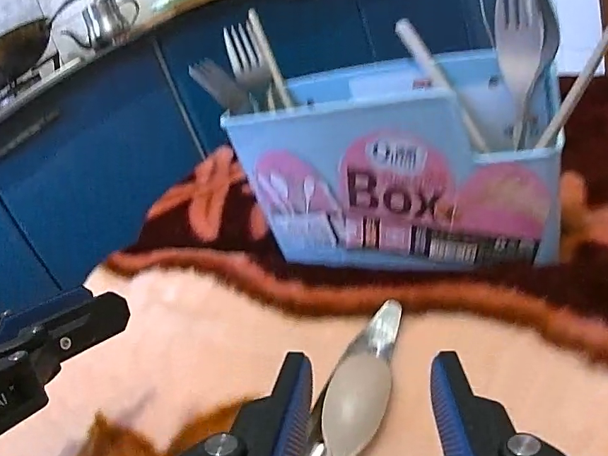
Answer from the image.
The nearer to the camera, of the spoon located at (357, 399) and the light blue utensil box, is the spoon.
The physical width of the light blue utensil box comes out to five inches.
Along the camera's viewing axis, the fork located at (517, 22) is eight inches out.
